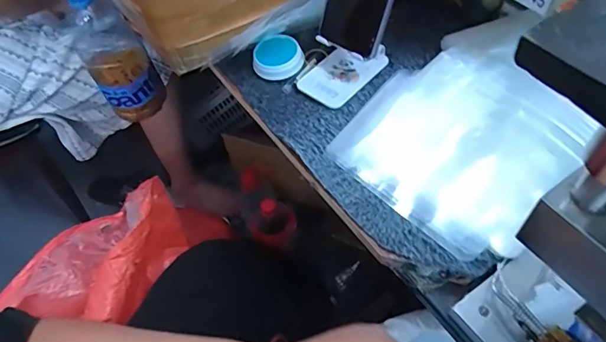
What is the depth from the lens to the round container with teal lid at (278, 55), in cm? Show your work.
Opposite edges: (252, 57), (305, 57)
Real span across the view: about 6.5 cm
Span in the image = 305 - 252 = 53 px
Focal length: about 450 px
Depth = focal length * real span / span in the image = 450 * 6.5 / 53 = 55.2 cm
